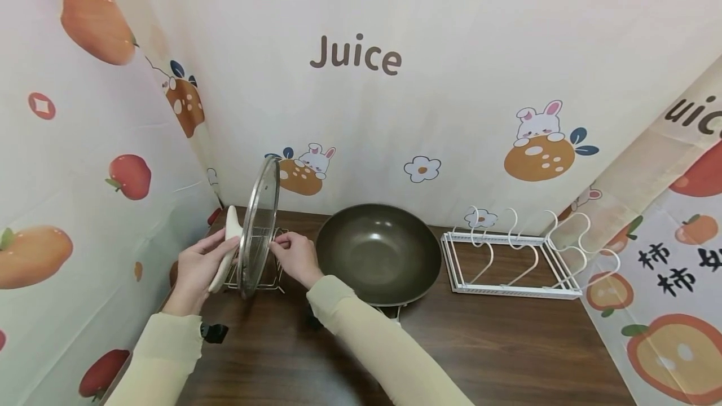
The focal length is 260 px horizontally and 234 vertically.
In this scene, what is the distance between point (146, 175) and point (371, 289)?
54.2cm

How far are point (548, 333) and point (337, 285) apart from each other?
20.84 inches

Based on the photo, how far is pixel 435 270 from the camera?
0.60 m

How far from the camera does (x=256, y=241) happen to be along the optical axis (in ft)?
2.02

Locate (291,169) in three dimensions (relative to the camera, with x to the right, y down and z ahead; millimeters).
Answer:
(-175, -95, 659)

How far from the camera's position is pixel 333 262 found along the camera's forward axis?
649 millimetres

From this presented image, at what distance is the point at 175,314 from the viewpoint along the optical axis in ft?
1.24

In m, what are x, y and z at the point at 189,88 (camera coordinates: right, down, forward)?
(-0.371, -0.276, 0.566)

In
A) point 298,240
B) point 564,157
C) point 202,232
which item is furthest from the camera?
point 202,232

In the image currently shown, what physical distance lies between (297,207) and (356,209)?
0.18 metres

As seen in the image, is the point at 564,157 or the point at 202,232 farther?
the point at 202,232

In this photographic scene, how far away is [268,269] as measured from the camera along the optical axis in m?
0.66

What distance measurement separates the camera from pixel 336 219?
67.9 cm

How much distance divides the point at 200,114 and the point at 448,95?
1.816 feet

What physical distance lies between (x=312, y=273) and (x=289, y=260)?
4.7 cm

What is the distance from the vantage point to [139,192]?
53.4cm

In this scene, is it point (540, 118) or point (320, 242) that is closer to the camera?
point (540, 118)

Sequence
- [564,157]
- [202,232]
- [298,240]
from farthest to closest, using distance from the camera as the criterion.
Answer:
[202,232] > [564,157] > [298,240]

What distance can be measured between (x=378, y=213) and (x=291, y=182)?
24.6 centimetres

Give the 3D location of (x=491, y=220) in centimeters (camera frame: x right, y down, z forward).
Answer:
(37.9, 5.4, 75.9)

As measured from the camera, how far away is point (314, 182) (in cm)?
67.1

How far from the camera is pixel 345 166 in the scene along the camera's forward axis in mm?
640

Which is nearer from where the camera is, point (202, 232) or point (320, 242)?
point (320, 242)
